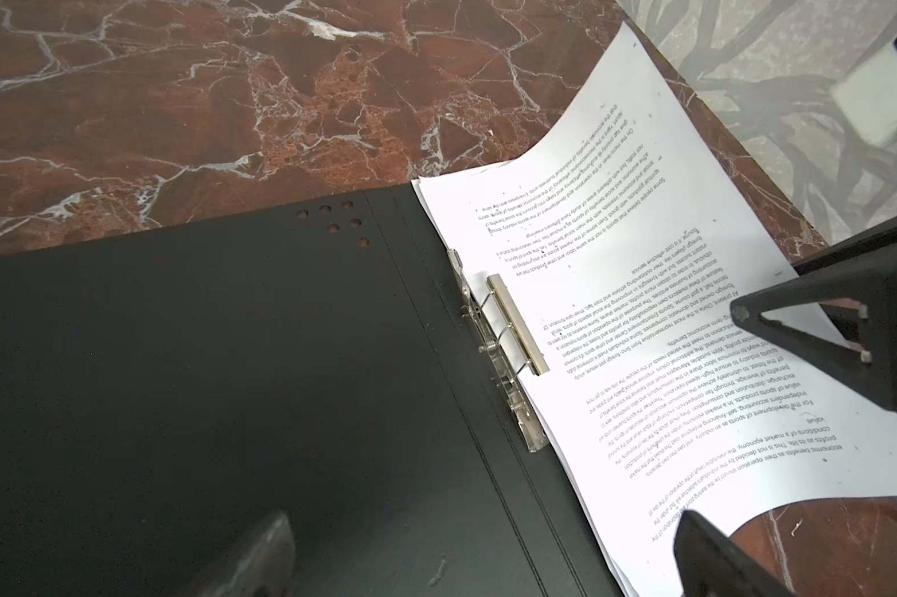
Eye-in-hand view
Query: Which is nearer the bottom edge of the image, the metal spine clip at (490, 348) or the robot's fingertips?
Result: the robot's fingertips
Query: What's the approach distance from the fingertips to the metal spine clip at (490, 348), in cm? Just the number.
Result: 15.6
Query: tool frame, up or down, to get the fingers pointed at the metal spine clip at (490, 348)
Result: down
